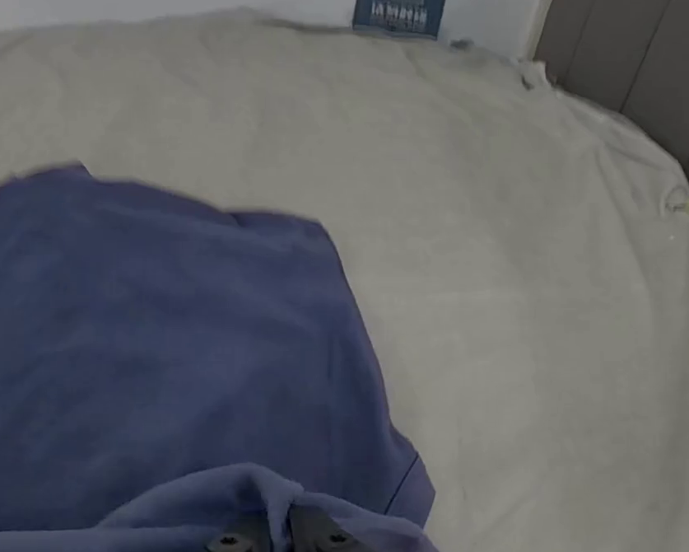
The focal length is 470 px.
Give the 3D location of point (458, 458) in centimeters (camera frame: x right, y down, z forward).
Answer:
(5.6, 8.6, 20.9)

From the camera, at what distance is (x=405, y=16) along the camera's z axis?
0.859 m

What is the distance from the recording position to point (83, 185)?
0.260m

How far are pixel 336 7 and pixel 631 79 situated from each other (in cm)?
55.9

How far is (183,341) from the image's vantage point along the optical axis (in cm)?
21.7

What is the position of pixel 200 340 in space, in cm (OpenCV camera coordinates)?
(-7.0, 3.1, 22.0)

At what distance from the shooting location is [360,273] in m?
0.284

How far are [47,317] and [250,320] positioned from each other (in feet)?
0.352

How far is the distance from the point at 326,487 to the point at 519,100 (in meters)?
0.561

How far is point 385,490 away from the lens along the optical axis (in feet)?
0.615

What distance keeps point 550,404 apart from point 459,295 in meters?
0.086

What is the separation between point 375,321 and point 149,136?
256mm

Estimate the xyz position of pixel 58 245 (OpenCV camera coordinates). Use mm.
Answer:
(-159, -19, 229)

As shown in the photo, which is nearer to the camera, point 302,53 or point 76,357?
point 76,357

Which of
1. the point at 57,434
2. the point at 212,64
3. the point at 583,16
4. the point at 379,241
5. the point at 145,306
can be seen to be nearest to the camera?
the point at 57,434

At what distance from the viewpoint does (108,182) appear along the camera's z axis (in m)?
0.270

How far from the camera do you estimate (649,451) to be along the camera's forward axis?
224mm

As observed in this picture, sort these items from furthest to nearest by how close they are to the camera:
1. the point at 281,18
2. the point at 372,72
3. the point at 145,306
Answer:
the point at 281,18, the point at 372,72, the point at 145,306

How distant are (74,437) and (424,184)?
0.992 feet

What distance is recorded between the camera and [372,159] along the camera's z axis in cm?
38.5

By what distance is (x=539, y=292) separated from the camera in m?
0.300

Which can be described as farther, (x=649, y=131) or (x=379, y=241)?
(x=649, y=131)
